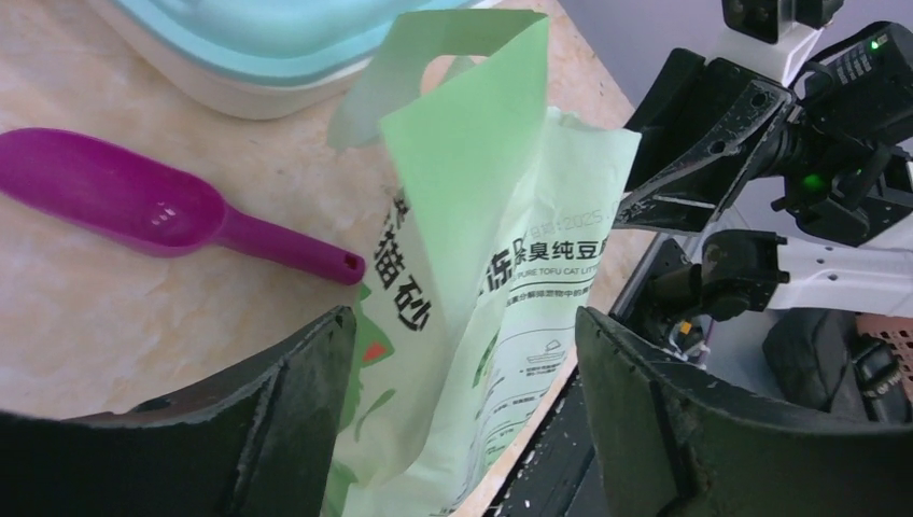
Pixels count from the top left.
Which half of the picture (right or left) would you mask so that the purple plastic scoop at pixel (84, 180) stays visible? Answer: right
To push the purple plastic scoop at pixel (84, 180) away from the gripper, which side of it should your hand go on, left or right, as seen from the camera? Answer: right
